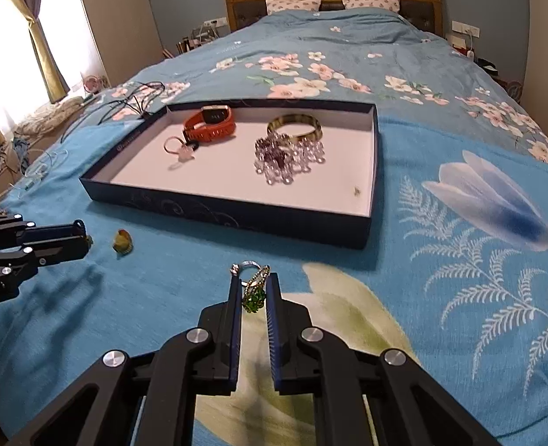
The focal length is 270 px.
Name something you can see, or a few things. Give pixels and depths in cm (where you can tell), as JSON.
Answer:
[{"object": "green stone", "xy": [255, 294], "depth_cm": 12.8}, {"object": "dark blue tray", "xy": [233, 217], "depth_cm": 19.7}, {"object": "orange watch", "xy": [211, 122]}, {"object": "small silver ring", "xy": [248, 265]}, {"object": "striped bangle", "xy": [297, 127]}, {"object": "beaded cord", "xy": [122, 242]}]

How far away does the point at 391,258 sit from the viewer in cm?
17.1

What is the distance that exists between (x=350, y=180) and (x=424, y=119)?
0.367 m

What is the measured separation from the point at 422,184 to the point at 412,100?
463 mm

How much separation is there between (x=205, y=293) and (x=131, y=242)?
92 mm

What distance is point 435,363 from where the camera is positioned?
117mm

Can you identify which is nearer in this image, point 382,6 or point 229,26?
point 382,6

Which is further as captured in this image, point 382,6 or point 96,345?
point 382,6

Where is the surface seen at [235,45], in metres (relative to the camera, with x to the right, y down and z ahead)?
(-0.184, -0.936, 1.190)

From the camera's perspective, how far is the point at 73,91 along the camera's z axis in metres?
1.827

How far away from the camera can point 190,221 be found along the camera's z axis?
0.219 m

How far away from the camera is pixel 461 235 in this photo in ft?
0.572

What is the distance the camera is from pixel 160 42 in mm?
2271

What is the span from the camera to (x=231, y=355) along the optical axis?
0.241 feet

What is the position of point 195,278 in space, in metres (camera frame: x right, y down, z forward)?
(-0.054, 0.039, 0.180)

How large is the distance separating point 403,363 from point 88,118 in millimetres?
1133

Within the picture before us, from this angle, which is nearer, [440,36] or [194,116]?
[194,116]

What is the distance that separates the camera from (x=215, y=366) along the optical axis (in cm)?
6.9
